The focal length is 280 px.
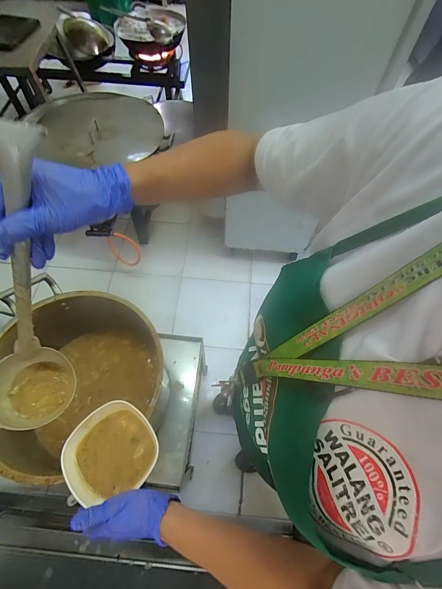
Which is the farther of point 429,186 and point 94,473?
point 94,473

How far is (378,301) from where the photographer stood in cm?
20.8

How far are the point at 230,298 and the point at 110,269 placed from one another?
0.792m

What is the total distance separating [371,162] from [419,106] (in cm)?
4.1

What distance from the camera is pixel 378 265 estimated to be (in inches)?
8.35

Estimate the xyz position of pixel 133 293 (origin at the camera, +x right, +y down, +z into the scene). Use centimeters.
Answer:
(-47.7, -0.1, 154.0)

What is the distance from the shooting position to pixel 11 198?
0.829ft

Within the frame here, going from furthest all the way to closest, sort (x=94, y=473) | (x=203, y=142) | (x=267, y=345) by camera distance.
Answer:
(x=94, y=473) → (x=203, y=142) → (x=267, y=345)

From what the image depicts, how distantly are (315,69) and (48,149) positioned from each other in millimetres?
1149

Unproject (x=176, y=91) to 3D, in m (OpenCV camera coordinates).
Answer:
(-0.328, -1.497, 2.166)

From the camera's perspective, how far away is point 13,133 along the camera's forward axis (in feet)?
0.728

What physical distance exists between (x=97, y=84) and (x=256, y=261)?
5.919ft

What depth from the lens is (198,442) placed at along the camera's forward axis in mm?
1209

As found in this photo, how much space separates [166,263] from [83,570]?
1346 mm

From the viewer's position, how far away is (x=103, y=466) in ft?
1.419

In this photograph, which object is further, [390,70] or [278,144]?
[390,70]

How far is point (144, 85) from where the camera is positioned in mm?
2058

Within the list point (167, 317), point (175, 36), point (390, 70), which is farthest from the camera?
point (175, 36)

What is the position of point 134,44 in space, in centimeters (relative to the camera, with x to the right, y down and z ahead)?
(-55.2, -159.3, 187.5)

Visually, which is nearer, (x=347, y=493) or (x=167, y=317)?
(x=347, y=493)

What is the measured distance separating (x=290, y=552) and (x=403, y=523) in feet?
0.726

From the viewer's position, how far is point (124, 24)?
1.940 meters

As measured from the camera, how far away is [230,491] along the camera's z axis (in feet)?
3.725
